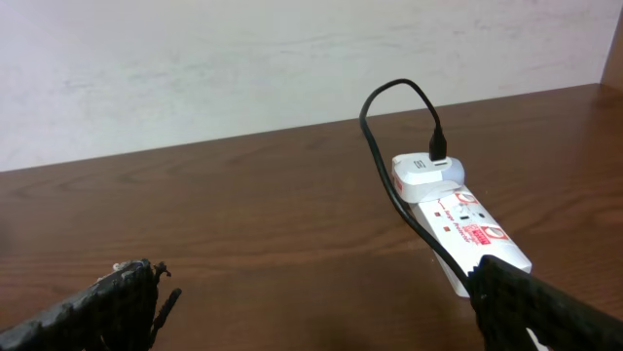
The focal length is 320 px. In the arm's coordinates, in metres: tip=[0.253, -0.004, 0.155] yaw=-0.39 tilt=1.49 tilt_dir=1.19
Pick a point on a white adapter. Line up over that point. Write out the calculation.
White adapter: pixel (424, 175)
Going straight down, the gripper lands: below the image
Error right in the image ≈ 0.104 m
Error up in the image ≈ 0.219 m
Image right, in the arm's axes = (cos(yaw), sin(yaw)) = (cos(-0.39), sin(-0.39)) = (0.925, -0.380)
Image up, in the arm's axes = (-sin(yaw), cos(yaw)) = (0.380, 0.925)
Move = error right × image right + error up × image up = 0.104 × (0.925, -0.380) + 0.219 × (0.380, 0.925) = (0.179, 0.163) m
Goal = tip + move = (0.253, -0.004) + (0.179, 0.163) = (0.432, 0.159) m
Length of the move = √(0.179² + 0.163²) = 0.242 m
Lined up before moving (within 0.02 m)? 0.242 ≥ 0.02, so no
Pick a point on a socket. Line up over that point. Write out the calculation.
Socket: pixel (458, 219)
Going straight down, the gripper lands: below the image
Error right in the image ≈ 0.123 m
Error up in the image ≈ 0.177 m
Image right, in the arm's axes = (cos(yaw), sin(yaw)) = (cos(-0.39), sin(-0.39)) = (0.925, -0.380)
Image up, in the arm's axes = (-sin(yaw), cos(yaw)) = (0.380, 0.925)
Move = error right × image right + error up × image up = 0.123 × (0.925, -0.380) + 0.177 × (0.380, 0.925) = (0.181, 0.117) m
Goal = tip + move = (0.253, -0.004) + (0.181, 0.117) = (0.434, 0.113) m
Length of the move = √(0.181² + 0.117²) = 0.216 m
Lined up before moving (within 0.02 m)? 0.216 ≥ 0.02, so no
